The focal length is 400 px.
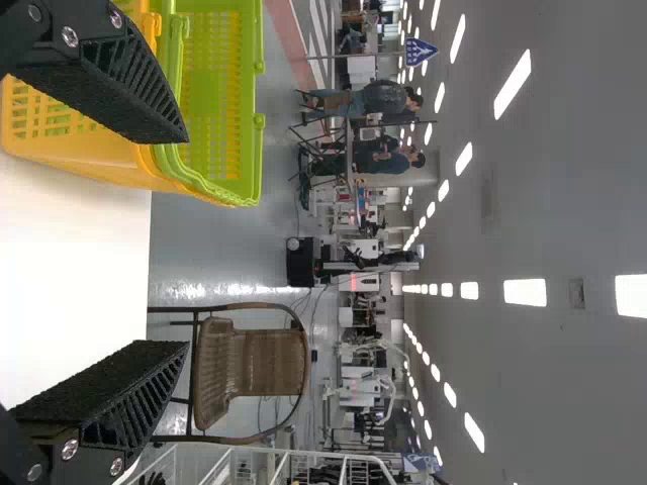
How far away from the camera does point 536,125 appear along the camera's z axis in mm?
3993

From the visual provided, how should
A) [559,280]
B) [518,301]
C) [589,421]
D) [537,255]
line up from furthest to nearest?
1. [518,301]
2. [537,255]
3. [559,280]
4. [589,421]

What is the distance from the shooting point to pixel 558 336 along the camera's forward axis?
3608 millimetres

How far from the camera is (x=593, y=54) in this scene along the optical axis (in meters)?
3.018

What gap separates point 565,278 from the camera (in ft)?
11.403

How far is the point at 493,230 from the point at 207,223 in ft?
13.003

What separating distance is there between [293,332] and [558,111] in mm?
3199

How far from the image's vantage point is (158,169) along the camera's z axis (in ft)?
1.190

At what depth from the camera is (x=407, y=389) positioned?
28.874 feet

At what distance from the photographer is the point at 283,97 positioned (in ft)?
15.641

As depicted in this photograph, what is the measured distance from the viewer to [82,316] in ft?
1.774

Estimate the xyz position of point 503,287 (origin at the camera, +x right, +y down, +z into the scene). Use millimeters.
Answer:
(2171, 586, 4901)

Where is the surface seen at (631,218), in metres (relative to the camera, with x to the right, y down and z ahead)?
(2.009, -0.143, 2.613)

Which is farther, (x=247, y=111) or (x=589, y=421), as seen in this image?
(x=589, y=421)

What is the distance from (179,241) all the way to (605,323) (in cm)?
301.5

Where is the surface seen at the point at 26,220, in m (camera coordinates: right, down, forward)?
(-0.348, -0.023, 0.457)

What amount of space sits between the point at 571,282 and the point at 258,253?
2.708 metres

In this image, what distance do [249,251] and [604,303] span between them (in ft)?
9.068

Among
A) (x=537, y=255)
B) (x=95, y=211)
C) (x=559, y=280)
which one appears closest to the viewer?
(x=95, y=211)

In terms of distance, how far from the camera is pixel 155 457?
1.878 meters

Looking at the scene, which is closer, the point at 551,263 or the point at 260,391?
the point at 260,391

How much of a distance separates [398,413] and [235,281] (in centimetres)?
728.9

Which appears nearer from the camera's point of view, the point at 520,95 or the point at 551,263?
the point at 551,263
